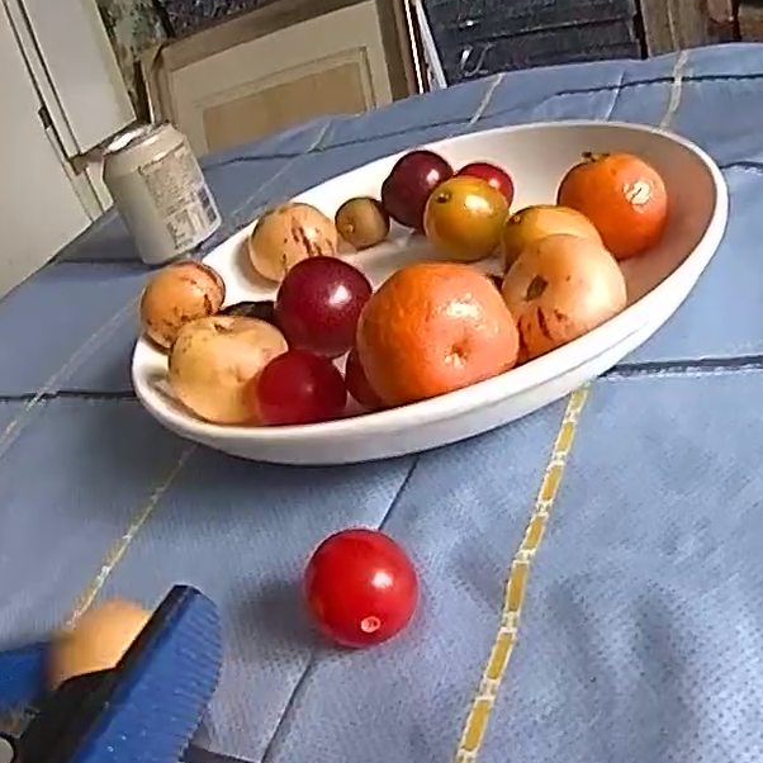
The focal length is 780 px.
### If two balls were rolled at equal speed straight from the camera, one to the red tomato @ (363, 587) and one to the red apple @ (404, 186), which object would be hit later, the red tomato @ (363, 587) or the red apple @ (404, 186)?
The red apple.

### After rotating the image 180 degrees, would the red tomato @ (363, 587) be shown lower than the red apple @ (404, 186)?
No.

